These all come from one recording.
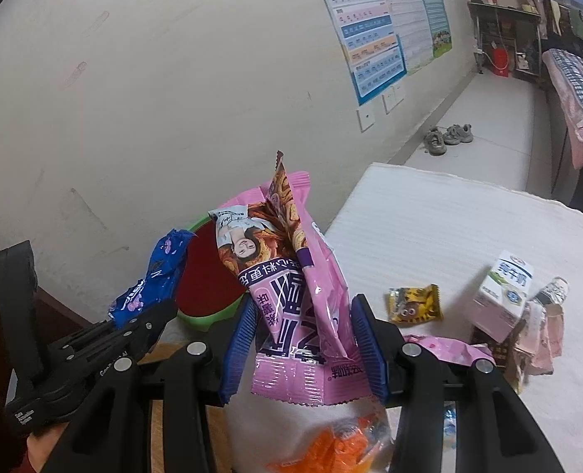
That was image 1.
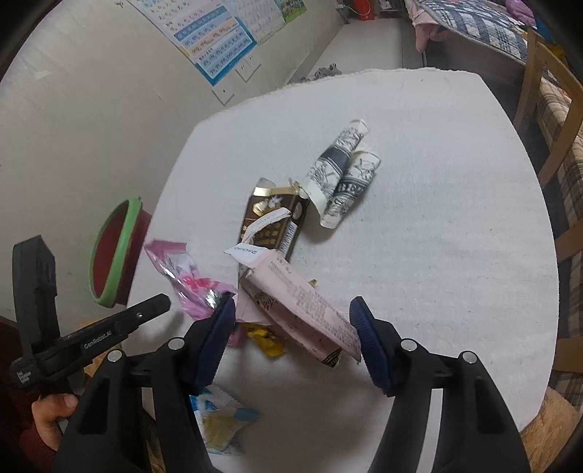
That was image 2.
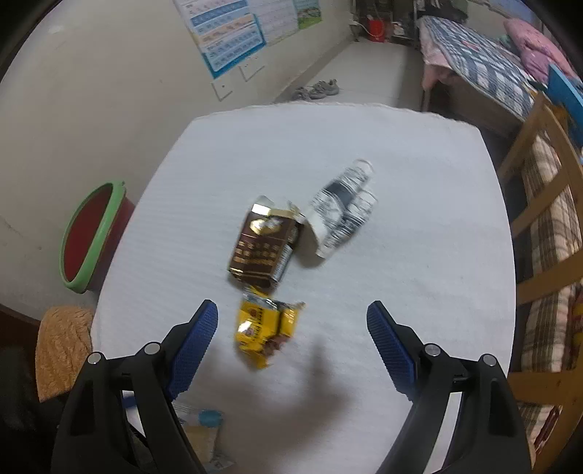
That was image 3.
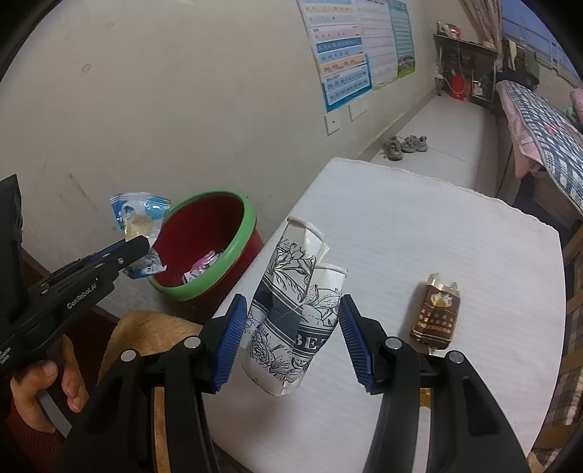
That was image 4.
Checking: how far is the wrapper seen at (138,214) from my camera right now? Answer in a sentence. The depth is 0.175 m.
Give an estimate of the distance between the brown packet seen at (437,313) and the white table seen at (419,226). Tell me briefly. About 0.148 m, straight-line.
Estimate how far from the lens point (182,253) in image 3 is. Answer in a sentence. The camera is 0.247 m from point (182,253) in image 3.
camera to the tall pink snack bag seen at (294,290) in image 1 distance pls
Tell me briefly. Maybe 0.113 m.
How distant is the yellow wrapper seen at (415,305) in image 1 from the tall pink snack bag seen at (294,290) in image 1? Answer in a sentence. I get 0.190 m.
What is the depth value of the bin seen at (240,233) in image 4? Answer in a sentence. It's about 0.336 m away.
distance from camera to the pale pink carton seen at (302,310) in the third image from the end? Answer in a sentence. I'd say 0.088 m.
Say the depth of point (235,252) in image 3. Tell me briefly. Roughly 0.206 m.
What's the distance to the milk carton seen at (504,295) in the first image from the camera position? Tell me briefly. Somewhere near 0.167 m.
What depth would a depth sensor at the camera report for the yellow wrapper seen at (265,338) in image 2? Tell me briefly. 0.158 m or so.
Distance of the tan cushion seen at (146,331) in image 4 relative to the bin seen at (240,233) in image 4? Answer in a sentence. They're about 0.202 m apart.
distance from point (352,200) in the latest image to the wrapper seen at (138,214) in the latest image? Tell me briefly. Somewhere around 0.318 m.
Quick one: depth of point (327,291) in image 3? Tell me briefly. Approximately 0.195 m.
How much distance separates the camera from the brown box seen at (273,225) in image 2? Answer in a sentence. It's roughly 0.182 m from the lens.
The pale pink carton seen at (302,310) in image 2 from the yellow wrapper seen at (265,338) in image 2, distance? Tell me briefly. Roughly 0.086 m in a straight line.
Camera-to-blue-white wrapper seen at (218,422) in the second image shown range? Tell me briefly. Roughly 0.139 m from the viewpoint.
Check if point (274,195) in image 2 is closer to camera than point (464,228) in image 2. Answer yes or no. no
